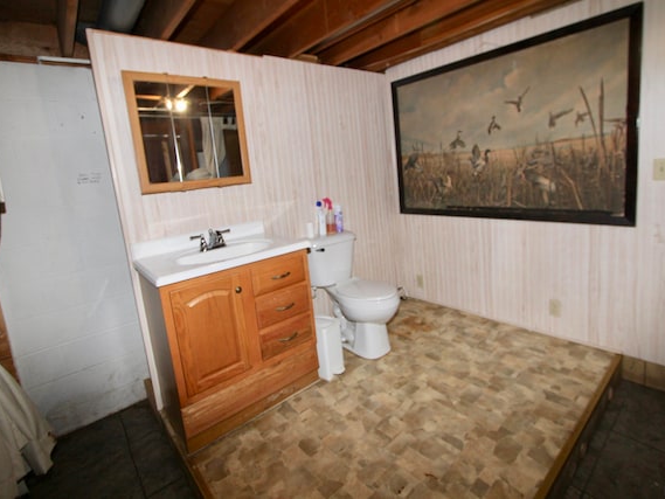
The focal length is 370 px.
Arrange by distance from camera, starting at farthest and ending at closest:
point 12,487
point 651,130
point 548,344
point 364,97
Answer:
point 364,97 → point 548,344 → point 651,130 → point 12,487

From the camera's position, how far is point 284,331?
79.7 inches

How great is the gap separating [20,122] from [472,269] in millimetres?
2915

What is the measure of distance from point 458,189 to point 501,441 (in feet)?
5.70

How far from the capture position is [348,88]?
285 cm

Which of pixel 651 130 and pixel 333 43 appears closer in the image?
pixel 651 130

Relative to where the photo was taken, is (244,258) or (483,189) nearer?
(244,258)

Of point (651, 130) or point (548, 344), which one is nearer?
point (651, 130)

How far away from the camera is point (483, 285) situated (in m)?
2.82

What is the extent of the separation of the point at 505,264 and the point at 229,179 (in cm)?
197

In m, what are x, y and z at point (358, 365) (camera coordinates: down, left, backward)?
(0.74, -0.16, -2.37)

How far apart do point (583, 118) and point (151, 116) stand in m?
2.35

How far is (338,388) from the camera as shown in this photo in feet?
7.02

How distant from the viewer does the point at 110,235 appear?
210 centimetres

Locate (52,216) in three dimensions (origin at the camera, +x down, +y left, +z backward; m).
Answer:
(-0.17, 1.46, -1.93)

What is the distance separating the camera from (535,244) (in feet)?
8.07

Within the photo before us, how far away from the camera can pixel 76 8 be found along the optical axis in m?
1.76

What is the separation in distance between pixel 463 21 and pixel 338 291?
1.83m

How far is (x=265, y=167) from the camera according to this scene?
2424 millimetres

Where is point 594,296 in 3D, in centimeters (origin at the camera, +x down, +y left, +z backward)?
(28, -157, -225)

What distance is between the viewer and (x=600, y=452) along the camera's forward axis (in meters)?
1.66

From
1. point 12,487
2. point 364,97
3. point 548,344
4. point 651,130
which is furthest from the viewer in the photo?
point 364,97

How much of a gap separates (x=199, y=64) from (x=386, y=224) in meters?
1.87
